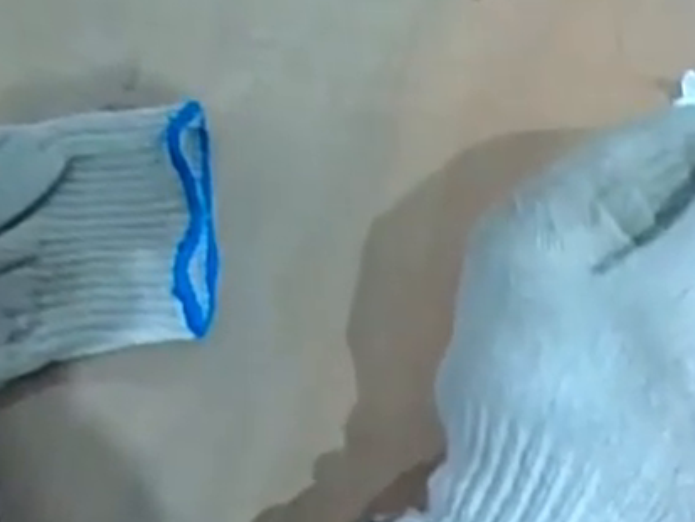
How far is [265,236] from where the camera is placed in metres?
0.368

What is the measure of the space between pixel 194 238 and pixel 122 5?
4.17 inches

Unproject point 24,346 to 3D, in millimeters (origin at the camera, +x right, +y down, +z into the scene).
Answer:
(-91, 24, 354)

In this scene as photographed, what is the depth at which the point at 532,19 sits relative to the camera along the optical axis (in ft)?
1.292

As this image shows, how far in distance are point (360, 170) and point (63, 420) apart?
4.50 inches

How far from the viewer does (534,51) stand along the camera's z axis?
38.7cm

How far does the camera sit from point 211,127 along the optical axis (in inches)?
15.23

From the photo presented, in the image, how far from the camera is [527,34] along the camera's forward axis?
391 millimetres

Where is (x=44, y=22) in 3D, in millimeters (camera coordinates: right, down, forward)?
(-100, -80, 417)

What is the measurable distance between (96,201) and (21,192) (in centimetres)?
2.3

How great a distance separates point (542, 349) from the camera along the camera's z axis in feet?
0.799

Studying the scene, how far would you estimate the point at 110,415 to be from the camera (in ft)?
1.147

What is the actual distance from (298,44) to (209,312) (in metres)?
0.102

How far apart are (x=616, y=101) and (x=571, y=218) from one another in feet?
0.399

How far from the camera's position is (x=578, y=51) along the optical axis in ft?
1.264

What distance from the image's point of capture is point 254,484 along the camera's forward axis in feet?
1.104

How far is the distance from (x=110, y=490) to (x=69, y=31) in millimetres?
161

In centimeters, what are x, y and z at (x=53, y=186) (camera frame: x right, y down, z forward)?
(-8.8, -2.2, 37.5)
